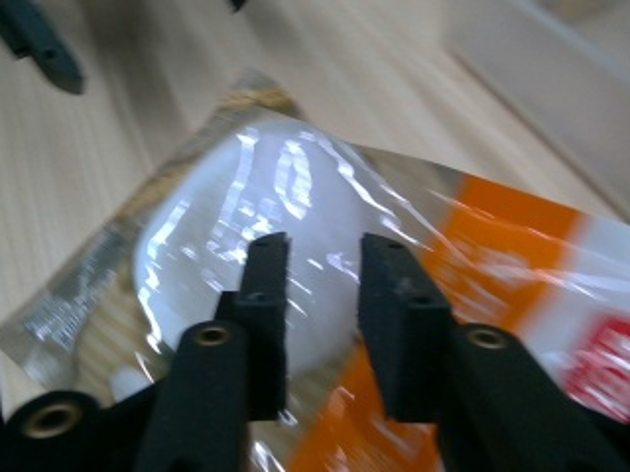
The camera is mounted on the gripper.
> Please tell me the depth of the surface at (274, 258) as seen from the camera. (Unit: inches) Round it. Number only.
4
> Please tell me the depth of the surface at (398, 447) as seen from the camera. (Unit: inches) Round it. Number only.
5
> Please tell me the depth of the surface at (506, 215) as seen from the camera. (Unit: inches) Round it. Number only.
5
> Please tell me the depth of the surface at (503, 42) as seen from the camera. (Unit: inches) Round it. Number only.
7
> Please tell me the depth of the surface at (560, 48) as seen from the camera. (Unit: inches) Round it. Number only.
6
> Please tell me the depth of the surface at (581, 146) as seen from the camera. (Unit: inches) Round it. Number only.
7
